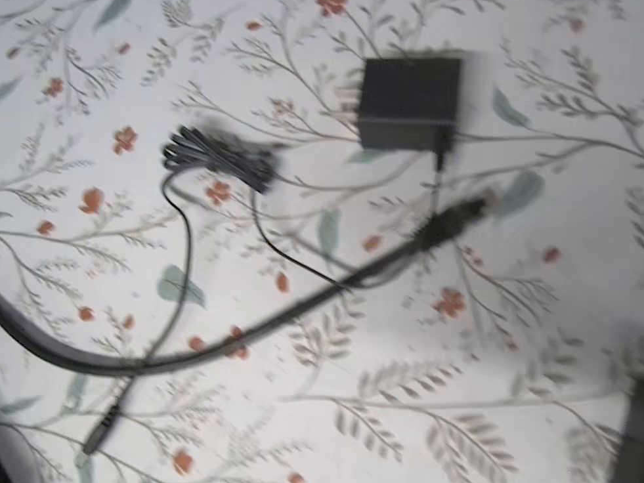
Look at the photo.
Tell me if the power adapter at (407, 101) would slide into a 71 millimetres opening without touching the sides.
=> yes
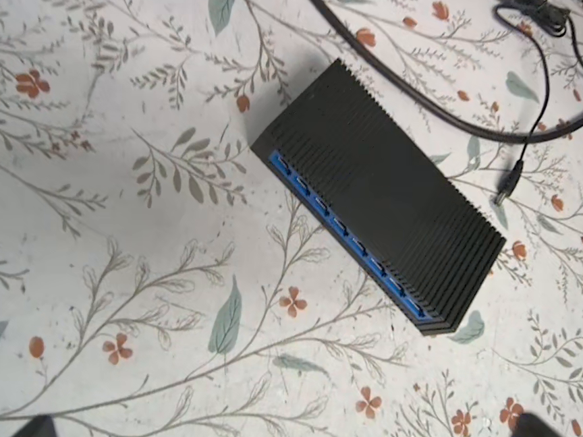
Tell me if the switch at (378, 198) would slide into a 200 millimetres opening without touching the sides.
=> yes
